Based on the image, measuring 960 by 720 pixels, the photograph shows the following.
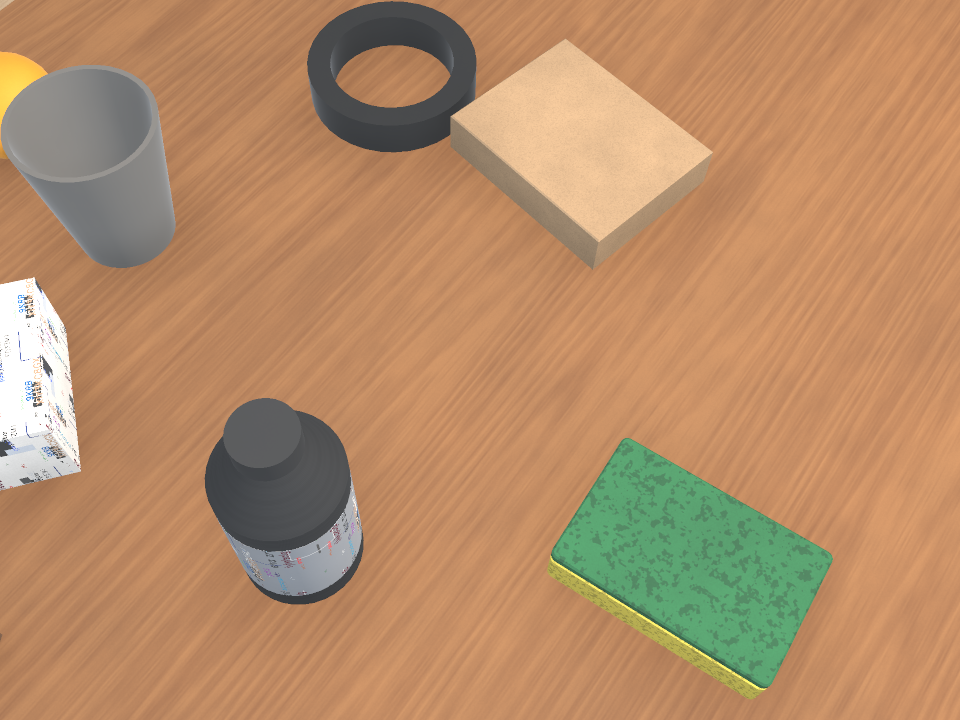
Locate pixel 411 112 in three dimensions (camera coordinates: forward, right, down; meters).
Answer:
(0.631, -0.041, -0.148)

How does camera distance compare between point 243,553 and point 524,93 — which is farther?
point 524,93

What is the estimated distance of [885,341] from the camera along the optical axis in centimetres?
59.0

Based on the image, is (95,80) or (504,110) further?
(504,110)

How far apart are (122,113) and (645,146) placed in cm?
29.4

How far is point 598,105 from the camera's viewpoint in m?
0.631

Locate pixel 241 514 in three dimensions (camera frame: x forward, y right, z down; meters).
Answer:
(0.426, -0.096, 0.062)

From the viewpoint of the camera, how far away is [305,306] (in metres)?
0.591

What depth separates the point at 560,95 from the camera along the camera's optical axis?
2.082ft

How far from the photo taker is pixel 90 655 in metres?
0.495

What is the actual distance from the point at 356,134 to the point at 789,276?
0.270 meters

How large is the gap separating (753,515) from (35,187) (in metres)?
0.391

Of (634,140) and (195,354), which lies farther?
(634,140)

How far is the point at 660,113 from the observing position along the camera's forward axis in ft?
2.066

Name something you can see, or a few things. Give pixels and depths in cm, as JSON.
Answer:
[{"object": "cup", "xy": [91, 140], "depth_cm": 58.7}, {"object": "bottle", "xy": [286, 501], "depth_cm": 42.2}]

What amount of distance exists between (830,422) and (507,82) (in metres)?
0.274

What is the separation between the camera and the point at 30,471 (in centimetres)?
52.4

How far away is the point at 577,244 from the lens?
1.978 ft
